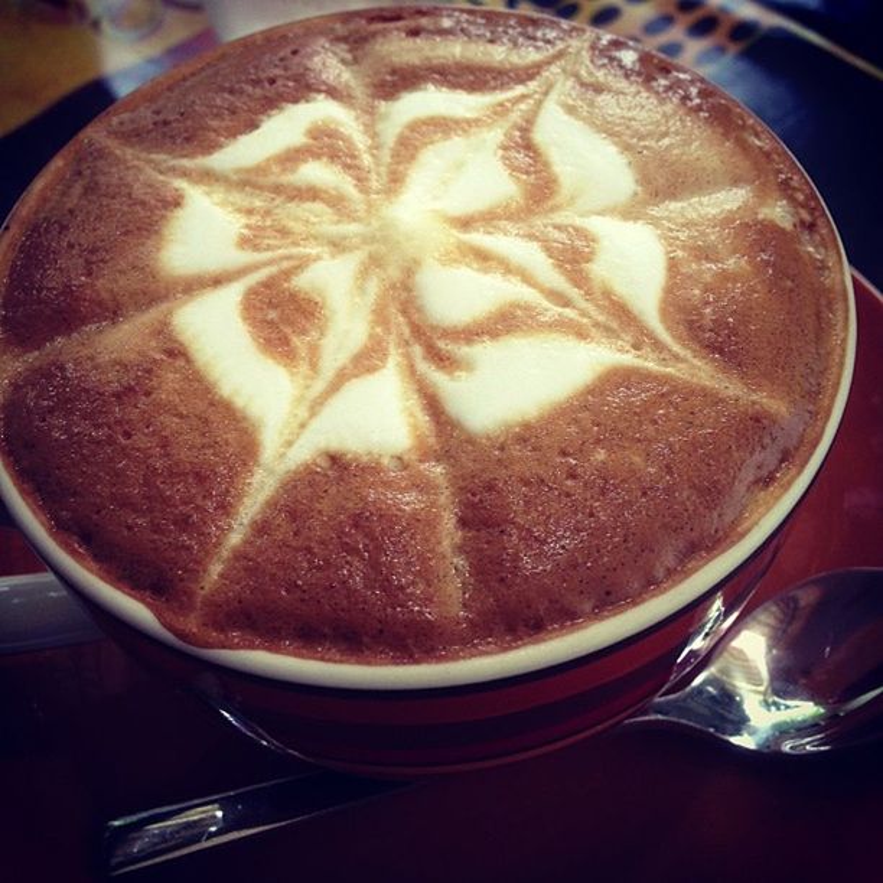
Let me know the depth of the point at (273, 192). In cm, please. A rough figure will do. 23 cm
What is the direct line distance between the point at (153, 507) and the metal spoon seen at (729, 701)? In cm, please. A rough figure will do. 10 cm
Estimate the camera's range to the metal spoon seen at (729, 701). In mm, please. 232 mm
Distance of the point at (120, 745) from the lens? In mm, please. 226 mm
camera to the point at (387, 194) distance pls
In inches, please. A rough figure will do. 9 in
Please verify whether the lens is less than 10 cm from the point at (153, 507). no
